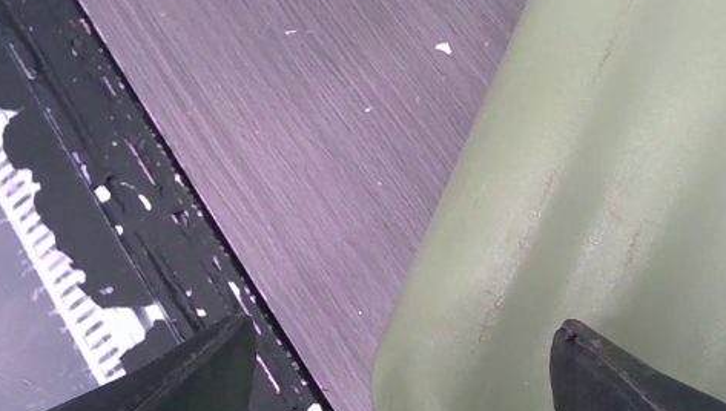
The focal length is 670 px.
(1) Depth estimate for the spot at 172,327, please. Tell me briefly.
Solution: Close to 45.5 centimeters.
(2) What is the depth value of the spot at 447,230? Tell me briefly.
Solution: Close to 17.7 centimeters.
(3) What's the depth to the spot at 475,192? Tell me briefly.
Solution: 17.5 centimeters, roughly.
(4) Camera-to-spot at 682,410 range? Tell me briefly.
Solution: 8.7 centimeters from the camera.
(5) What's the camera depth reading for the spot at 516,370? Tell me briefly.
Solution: The camera is 16.2 centimeters from the spot at 516,370.
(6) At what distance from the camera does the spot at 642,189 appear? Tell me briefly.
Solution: Roughly 16.0 centimeters from the viewpoint.
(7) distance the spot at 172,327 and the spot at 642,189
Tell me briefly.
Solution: 36.5 centimeters or so.
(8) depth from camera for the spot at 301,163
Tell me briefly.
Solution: 44.9 centimeters.
